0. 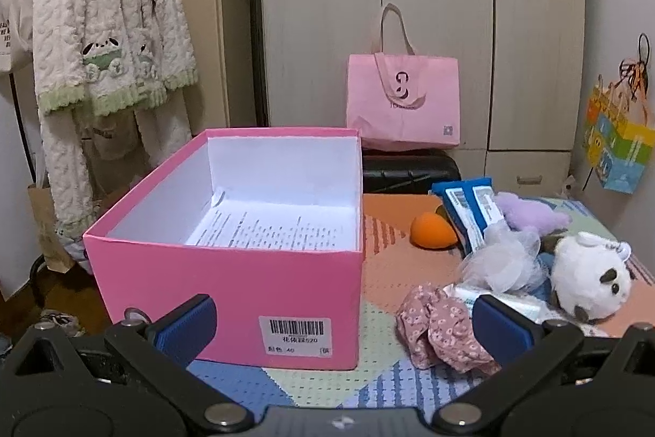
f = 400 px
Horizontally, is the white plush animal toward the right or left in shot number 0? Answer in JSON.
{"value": "right"}
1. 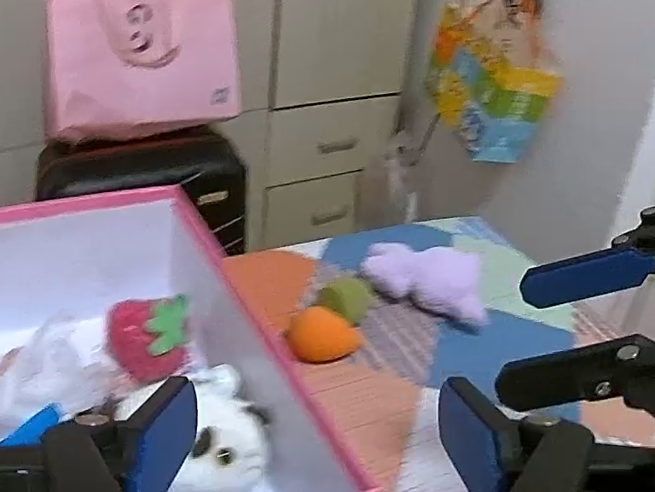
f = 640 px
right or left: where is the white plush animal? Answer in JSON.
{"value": "left"}
